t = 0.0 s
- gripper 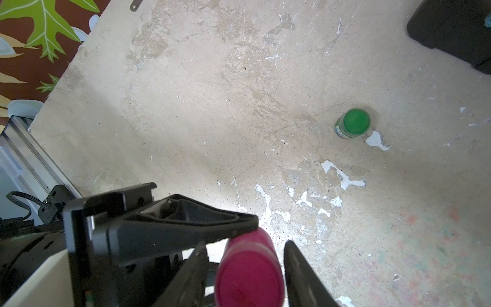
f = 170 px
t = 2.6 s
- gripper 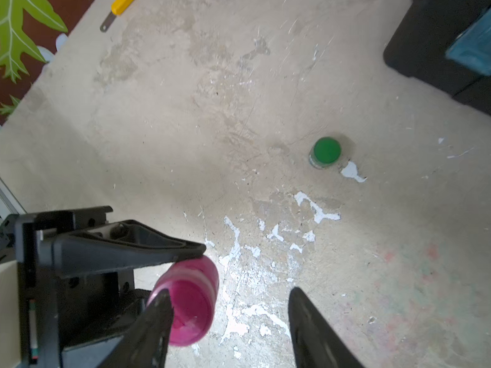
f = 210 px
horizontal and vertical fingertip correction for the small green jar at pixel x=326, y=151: Right: 4.6 inches; up: 0.2 inches.
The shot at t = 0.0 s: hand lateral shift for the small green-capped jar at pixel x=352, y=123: Right: 5.4 inches.
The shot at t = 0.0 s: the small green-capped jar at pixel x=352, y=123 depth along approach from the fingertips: 6.0 inches.
